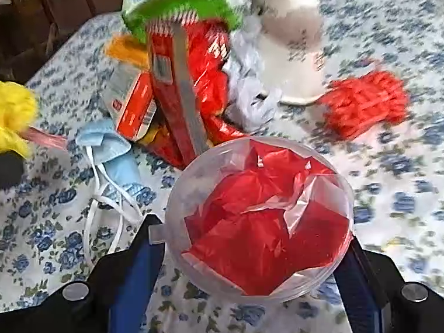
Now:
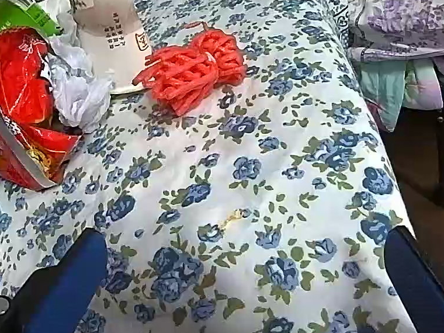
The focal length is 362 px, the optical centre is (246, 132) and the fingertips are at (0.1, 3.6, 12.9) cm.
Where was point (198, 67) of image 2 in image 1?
[379, 105]
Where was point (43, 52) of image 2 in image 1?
[227, 47]
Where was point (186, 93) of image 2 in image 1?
[363, 125]
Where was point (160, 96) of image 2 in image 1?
[344, 122]
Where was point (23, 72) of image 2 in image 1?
[205, 59]
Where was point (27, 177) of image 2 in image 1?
[190, 160]
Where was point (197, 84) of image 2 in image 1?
[373, 119]
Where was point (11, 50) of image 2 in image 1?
[200, 36]
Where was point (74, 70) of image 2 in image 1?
[246, 70]
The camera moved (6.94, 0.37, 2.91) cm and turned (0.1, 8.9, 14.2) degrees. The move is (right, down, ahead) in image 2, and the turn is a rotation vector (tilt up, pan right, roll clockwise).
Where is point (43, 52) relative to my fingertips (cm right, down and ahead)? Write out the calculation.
Match in image 1: (227, 47)
Lens distortion: too large to triangulate
Estimated depth ≈ 20.5 cm
Right of the camera ≈ -13.2 cm
Down from the camera ≈ -5.2 cm
Offset = (right, down, depth) - fingertips = (-13.2, -5.2, 20.5) - (0.1, 3.6, 12.9) = (-13.3, -8.8, 7.6) cm
Between the fingers? no
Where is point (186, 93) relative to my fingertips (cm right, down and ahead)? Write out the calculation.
Match in image 1: (363, 125)
Lens distortion: small
With the camera's turn undone = (363, 125) rotated by (-0.1, -8.9, -14.2) degrees = (299, 105)
Shift in x = 299 - 186 = 113 px
Pixels from centre = 299 - 246 = 53 px
Depth = (focal length × move right - pixels from centre × move ahead) / shift = (362 × 6.94 - 53 × 2.91) / 113 = (2512.28 - 154.23) / 113 = 2358.05 / 113 = 20.9 cm
Right of the camera = (x - centre x) × depth / focal length = (186 - 246) × 20.9 / 362 = -3.5 cm
Down from the camera = (y - centre y) × depth / focal length = (93 - 132) × 20.9 / 362 = -2.3 cm
Offset = (right, down, depth) - fingertips = (-3.5, -2.3, 20.9) - (0.1, 3.6, 12.9) = (-3.6, -5.9, 8.0) cm
Between the fingers? no
